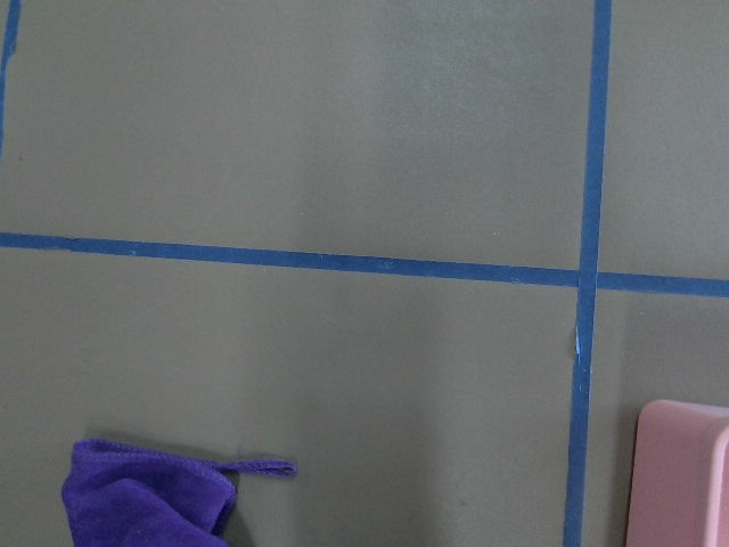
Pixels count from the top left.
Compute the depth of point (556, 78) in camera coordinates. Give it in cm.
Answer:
Estimated at 32.4 centimetres.
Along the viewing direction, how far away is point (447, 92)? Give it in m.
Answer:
Maybe 0.332 metres.
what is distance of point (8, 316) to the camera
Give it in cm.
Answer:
It's about 36.1 centimetres away.
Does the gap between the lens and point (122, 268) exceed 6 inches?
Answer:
Yes
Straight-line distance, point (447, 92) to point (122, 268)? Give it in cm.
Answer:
Best guess: 24.2 centimetres.
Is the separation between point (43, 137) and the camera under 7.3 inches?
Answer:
No
